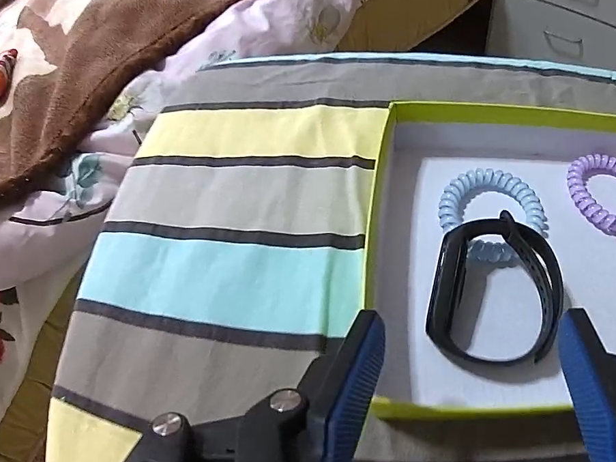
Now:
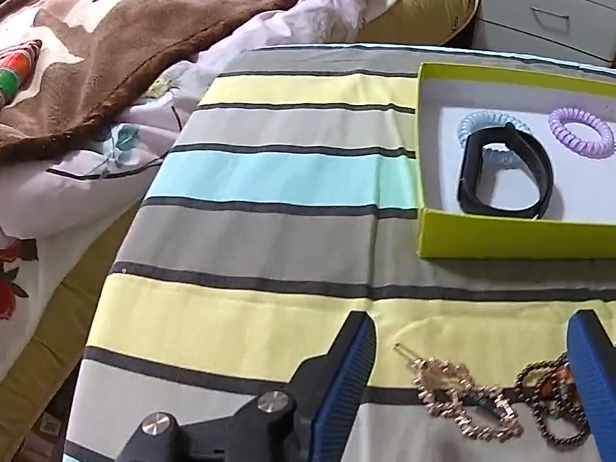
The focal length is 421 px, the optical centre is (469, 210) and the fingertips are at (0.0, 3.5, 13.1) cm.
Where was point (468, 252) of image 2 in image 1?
[437, 418]
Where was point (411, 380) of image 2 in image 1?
out of view
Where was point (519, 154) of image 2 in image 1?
[518, 253]
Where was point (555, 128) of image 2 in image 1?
[575, 192]
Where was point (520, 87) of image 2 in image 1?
[528, 128]
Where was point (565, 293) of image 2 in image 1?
[561, 461]
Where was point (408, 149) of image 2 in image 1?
[371, 234]
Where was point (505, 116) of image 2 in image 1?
[506, 177]
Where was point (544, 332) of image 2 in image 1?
out of view
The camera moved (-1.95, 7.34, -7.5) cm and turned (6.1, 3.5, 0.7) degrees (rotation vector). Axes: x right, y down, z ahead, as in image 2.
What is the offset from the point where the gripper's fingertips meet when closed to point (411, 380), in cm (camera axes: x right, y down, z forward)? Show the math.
Match in image 1: out of view, so can't triangulate
Depth by eye ≈ 16.7 cm
Right of the camera ≈ -2.4 cm
Down from the camera ≈ 7.2 cm
From the fingertips = (right, down, depth) - fingertips = (-2.4, 7.2, 16.7) - (0.0, 3.5, 13.1) = (-2.4, 3.7, 3.6) cm
Between the fingers? no
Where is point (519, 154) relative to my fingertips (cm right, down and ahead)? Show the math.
Match in image 1: (518, 253)
Lens distortion: small
With the camera's turn undone = (518, 253) rotated by (-6.1, -3.5, -0.7) degrees = (493, 298)
Parallax in y = 298 - 154 = 144 px
Pixels from centre = 298 - 210 = 88 px
Depth = (focal length * move down - pixels from centre * move ahead) / parallax = (421 * 7.34 - 88 * (-7.5)) / 144 = (3090.14 - (-660)) / 144 = 3750.14 / 144 = 26.0 cm
Right of the camera = (x - centre x) * depth / focal length = (519 - 469) * 26.0 / 421 = 3.1 cm
Down from the camera = (y - centre y) * depth / focal length = (154 - 210) * 26.0 / 421 = -3.5 cm
From the fingertips = (right, down, depth) - fingertips = (3.1, -3.5, 26.0) - (0.0, 3.5, 13.1) = (3.1, -7.0, 12.9) cm
Between the fingers? no
